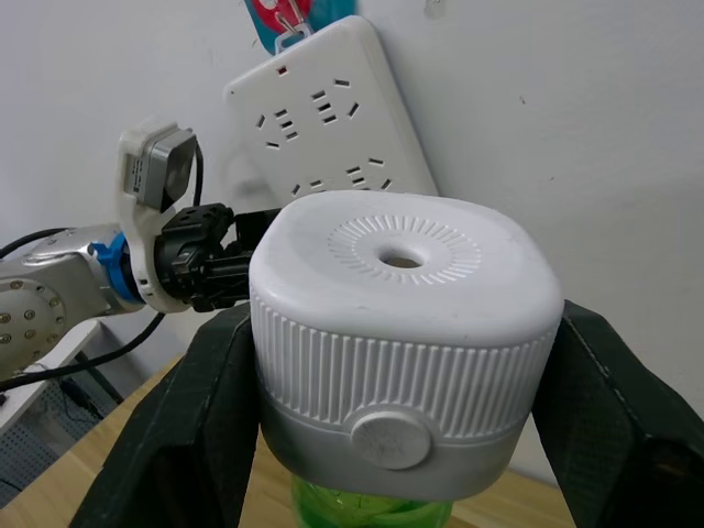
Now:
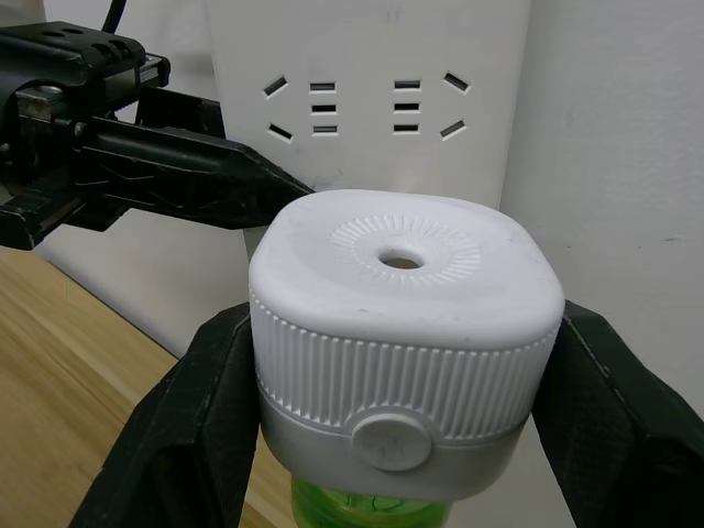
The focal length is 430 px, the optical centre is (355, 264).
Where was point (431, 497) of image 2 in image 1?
on the gripper
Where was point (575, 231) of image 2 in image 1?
[502, 211]
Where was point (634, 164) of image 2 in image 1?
[509, 156]
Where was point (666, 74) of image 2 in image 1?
[494, 100]
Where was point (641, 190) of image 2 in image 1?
[523, 170]
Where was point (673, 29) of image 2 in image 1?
[482, 76]
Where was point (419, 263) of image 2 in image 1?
moved
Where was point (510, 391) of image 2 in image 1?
on the gripper
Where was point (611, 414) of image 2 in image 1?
on the gripper
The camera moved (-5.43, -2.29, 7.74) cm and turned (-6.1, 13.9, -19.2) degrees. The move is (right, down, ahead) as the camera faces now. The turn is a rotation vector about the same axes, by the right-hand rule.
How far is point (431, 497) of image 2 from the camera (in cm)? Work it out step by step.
Same point in image 1: it moves with the camera, so can't triangulate
Depth ≈ 7.7 cm
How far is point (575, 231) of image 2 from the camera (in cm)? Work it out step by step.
Same point in image 1: (502, 211)
Lens distortion: small
Corrected for the turn = (502, 211) rotated by (6.1, -13.9, 19.2) degrees = (411, 201)
Parallax in x = 411 - 575 = -164 px
Pixels from centre = 411 - 355 = 56 px
Depth = (focal length · move right - pixels from centre · move ahead) / parallax = (430 · (-5.43) - 56 · 7.74) / (-164) = (-2334.9 - 433.44) / (-164) = -2768.34 / (-164) = 16.9 cm
